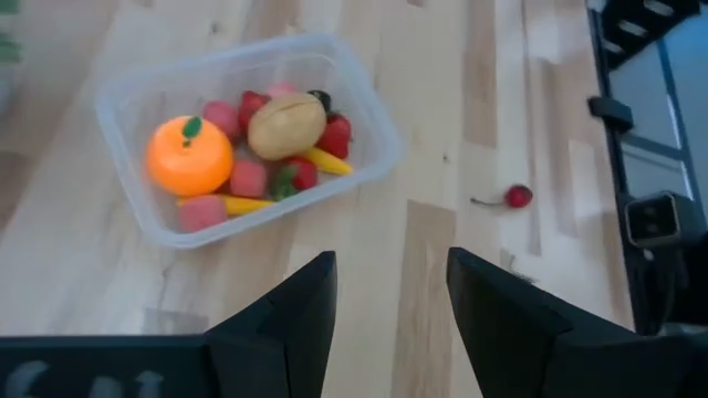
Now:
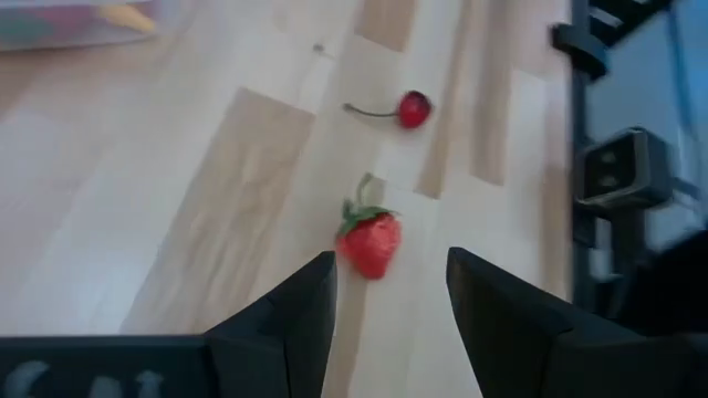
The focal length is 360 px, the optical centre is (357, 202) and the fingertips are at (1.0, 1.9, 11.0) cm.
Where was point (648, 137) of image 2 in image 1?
[678, 198]
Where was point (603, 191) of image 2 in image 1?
[648, 235]
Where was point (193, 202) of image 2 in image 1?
[405, 289]
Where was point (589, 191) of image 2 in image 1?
[634, 233]
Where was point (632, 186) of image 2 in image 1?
[674, 235]
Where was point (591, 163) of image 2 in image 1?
[634, 213]
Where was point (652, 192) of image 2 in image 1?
[687, 239]
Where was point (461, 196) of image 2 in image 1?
[554, 250]
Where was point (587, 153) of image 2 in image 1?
[630, 205]
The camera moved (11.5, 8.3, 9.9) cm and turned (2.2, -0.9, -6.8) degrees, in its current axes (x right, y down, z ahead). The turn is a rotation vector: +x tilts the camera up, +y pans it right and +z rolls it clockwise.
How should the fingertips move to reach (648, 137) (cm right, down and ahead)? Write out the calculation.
In image 1: (678, 198)
Lens distortion: small
Without the rotation = (678, 198) rotated by (-2.2, 0.9, 6.8) degrees = (686, 251)
Parallax in y = 251 - 137 = 114 px
Pixels from centre = 251 - 202 = 49 px
Depth = (focal length * move down - pixels from centre * move ahead) / parallax = (360 * 8.3 - 49 * 9.9) / 114 = (2988 - 485.1) / 114 = 2502.9 / 114 = 22.0 cm
Right of the camera ~ 18.1 cm
Down from the camera ~ -4.0 cm
From the fingertips = (right, down, depth) - fingertips = (18.1, -4.0, 22.0) - (1.0, 1.9, 11.0) = (17.1, -5.9, 11.0) cm
Is that point where the fingertips would close? no
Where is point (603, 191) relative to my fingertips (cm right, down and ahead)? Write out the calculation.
In image 1: (648, 235)
Lens distortion: small
Without the rotation = (648, 235) rotated by (-2.2, 0.9, 6.8) degrees = (652, 285)
Parallax in y = 285 - 191 = 94 px
Pixels from centre = 285 - 202 = 83 px
Depth = (focal length * move down - pixels from centre * move ahead) / parallax = (360 * 8.3 - 83 * 9.9) / 94 = (2988 - 821.7) / 94 = 2166.3 / 94 = 23.0 cm
Right of the camera ~ 15.9 cm
Down from the camera ~ -0.7 cm
From the fingertips = (right, down, depth) - fingertips = (15.9, -0.7, 23.0) - (1.0, 1.9, 11.0) = (14.9, -2.6, 12.0) cm
Is that point where the fingertips would close? no
